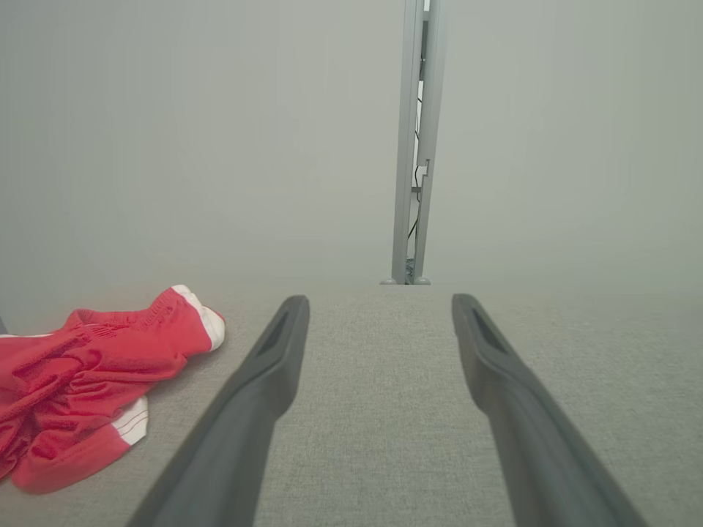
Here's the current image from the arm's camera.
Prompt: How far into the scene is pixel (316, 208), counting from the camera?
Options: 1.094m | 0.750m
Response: 0.750m

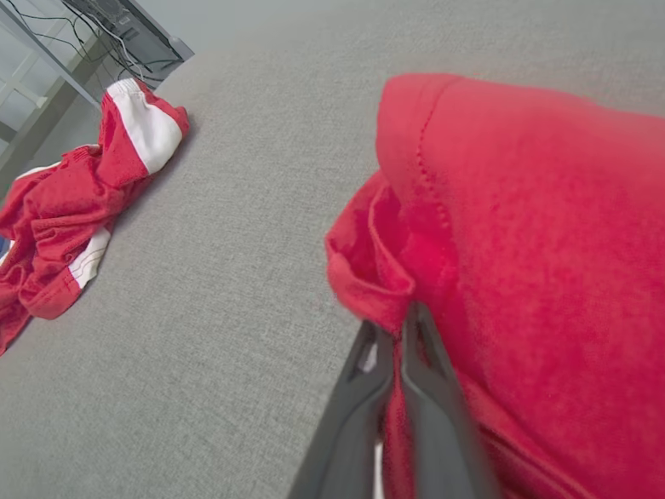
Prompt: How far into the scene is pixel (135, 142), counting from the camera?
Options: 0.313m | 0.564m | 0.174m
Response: 0.313m

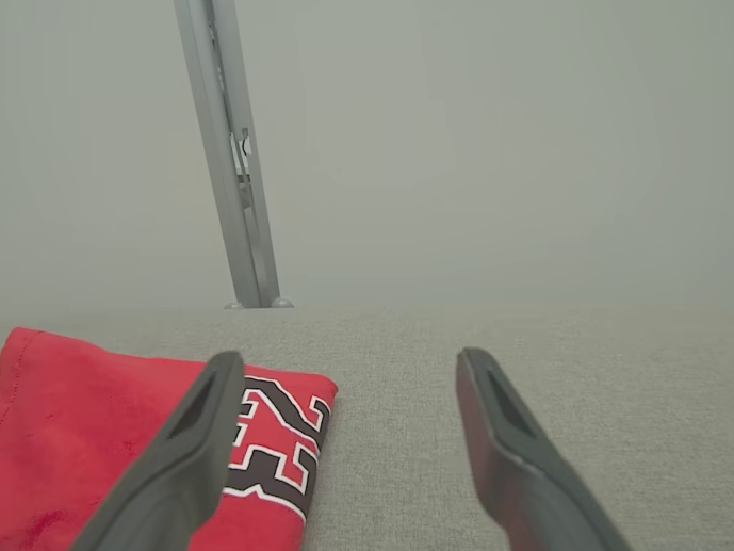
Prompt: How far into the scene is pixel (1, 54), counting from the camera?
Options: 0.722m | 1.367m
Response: 0.722m

